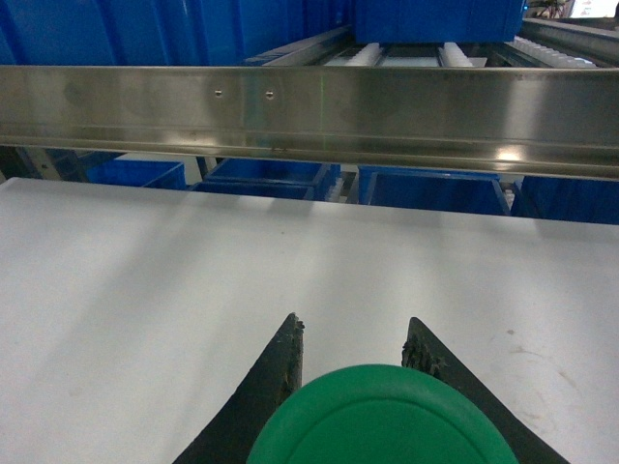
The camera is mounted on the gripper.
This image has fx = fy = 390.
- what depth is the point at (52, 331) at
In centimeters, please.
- I'd estimate 38.4 cm.
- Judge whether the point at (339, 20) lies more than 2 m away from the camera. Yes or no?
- no
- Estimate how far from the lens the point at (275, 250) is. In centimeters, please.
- It's 45.1 cm away.
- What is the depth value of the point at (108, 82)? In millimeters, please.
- I'd estimate 428 mm.
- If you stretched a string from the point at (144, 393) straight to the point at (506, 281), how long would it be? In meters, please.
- I'd say 0.354 m.
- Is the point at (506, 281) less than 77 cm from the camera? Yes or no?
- yes
